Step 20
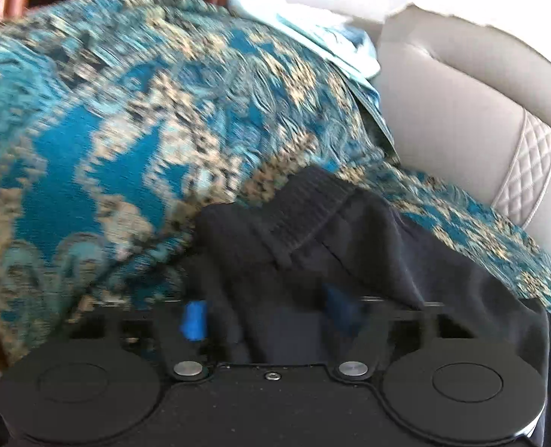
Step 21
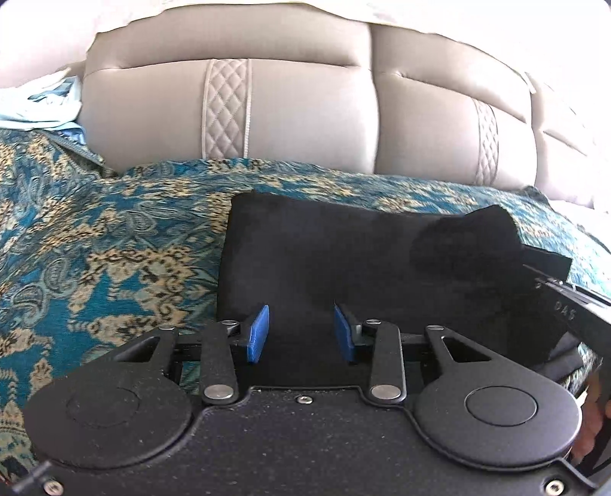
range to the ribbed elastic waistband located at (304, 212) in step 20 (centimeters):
18.6
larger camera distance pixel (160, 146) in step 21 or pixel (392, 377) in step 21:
pixel (160, 146) in step 21
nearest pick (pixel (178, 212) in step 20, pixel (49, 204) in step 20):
pixel (49, 204) in step 20
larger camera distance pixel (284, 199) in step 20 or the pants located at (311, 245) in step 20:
pixel (284, 199) in step 20
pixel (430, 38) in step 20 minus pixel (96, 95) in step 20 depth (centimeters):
29.8
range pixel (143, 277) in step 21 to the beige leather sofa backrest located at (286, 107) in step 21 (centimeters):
43.9
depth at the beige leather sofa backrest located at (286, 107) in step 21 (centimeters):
52.1
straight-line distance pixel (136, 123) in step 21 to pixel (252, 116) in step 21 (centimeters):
23.9
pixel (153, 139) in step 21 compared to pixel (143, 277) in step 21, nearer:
pixel (143, 277) in step 21
